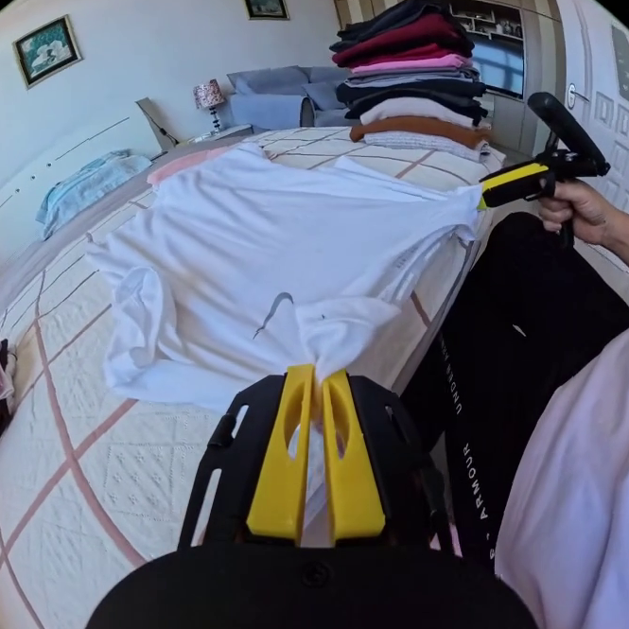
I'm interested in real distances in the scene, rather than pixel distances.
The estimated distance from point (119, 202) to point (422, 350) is 54.2 inches.
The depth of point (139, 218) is 26.1 inches.
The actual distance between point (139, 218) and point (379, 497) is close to 34.2 inches.
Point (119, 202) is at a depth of 39.8 inches.
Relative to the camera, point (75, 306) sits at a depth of 16.3 inches.
